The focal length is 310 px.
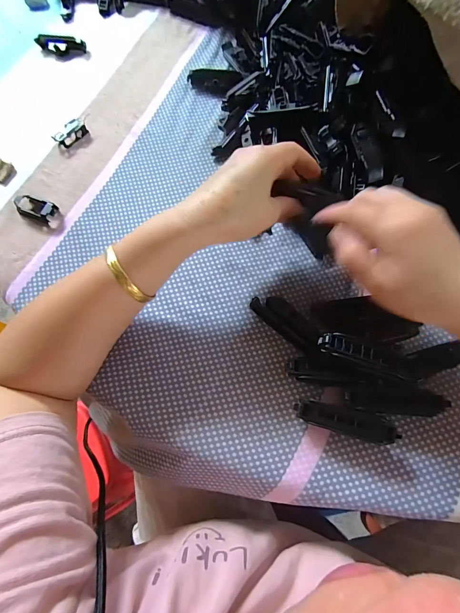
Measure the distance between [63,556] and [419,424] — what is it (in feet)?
0.895

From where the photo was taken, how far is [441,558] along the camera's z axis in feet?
1.102

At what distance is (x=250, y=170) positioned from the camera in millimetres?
223

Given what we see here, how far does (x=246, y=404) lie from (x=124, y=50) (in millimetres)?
497

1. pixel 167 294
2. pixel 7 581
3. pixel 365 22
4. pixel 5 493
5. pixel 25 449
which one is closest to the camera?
pixel 7 581

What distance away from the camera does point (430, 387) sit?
271 mm

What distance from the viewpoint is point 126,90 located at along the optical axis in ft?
1.322

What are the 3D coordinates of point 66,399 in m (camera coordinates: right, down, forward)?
(-0.142, 0.081, 0.269)

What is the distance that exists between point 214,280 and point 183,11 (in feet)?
1.402

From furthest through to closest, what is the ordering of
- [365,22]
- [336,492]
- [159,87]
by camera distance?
[159,87], [365,22], [336,492]

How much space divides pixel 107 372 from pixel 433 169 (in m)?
0.373

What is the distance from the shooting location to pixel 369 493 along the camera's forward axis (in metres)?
0.248

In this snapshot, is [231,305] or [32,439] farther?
[231,305]

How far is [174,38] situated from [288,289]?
40.6cm

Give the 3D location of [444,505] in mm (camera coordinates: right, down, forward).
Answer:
(170, 158, 245)

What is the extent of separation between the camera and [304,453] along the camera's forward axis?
260 millimetres

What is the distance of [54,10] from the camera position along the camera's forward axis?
18.37 inches

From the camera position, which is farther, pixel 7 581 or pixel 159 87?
pixel 159 87

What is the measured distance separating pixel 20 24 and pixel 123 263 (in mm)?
509

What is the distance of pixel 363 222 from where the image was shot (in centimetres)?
21.7

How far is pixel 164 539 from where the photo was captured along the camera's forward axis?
0.936 feet

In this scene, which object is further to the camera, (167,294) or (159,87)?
(159,87)

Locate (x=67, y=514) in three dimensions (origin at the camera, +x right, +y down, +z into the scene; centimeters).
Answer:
(-9.9, 12.7, 18.8)
